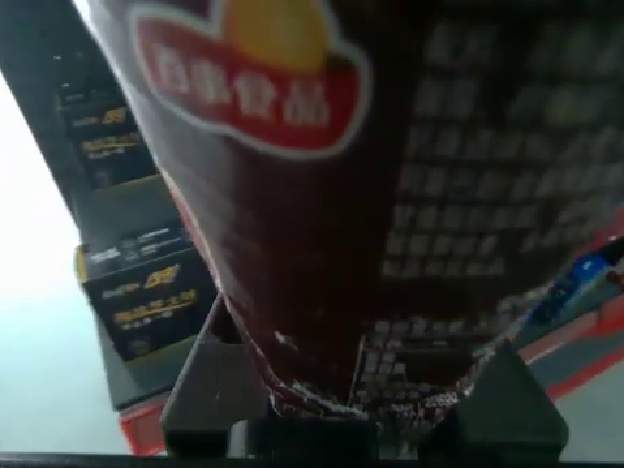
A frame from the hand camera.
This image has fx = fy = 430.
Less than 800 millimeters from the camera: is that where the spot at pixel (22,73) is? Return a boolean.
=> True
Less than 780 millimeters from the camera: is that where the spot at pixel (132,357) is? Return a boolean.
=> True
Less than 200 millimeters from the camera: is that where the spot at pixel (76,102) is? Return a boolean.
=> False
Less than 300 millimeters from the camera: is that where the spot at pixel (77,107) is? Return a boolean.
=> False
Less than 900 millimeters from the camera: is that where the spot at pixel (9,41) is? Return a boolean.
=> True
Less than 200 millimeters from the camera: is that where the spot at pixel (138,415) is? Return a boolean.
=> False
